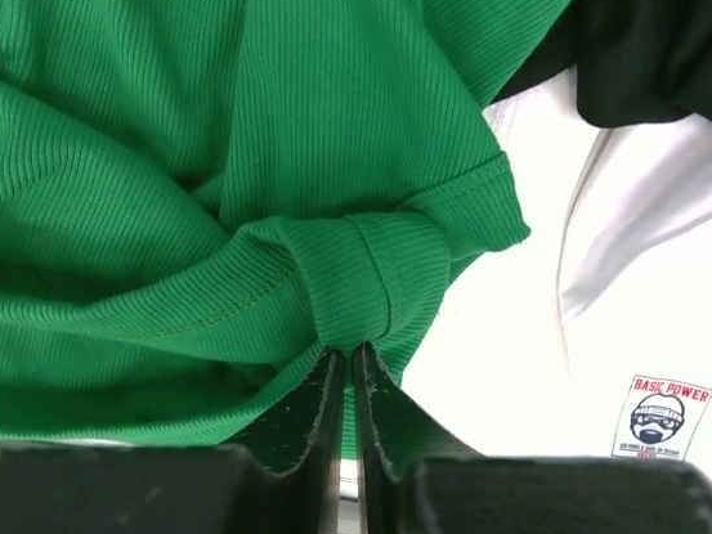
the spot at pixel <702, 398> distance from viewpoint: 0.192 meters
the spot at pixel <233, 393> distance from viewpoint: 0.180 meters
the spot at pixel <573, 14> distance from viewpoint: 0.132 meters
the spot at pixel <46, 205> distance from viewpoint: 0.137 meters
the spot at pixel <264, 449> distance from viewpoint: 0.073 meters
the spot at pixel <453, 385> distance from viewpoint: 0.191 meters
